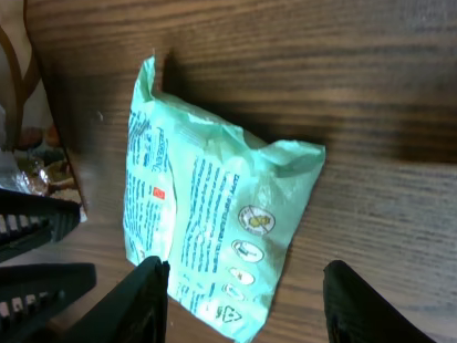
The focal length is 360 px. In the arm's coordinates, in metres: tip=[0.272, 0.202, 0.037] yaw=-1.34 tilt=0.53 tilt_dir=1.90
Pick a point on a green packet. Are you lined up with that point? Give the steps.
Green packet: at (219, 185)
Spot straight below the gripper: (303, 212)
Error right in the image ≈ -0.027 m
Error up in the image ≈ 0.007 m
Image right, in the arm's axes = (cos(yaw), sin(yaw)) = (cos(-1.34), sin(-1.34)) = (0.229, -0.973)
Image up, in the arm's axes = (-sin(yaw), cos(yaw)) = (0.973, 0.229)
Move = error right · image right + error up · image up = -0.027 · (0.229, -0.973) + 0.007 · (0.973, 0.229) = (0.001, 0.028) m
Goal = tip + move = (0.272, 0.202) + (0.001, 0.028) = (0.273, 0.230) m
Distance to move = √(0.001² + 0.028²) = 0.028 m
Lined up (within 0.02 m)? 0.028 ≥ 0.02, so no
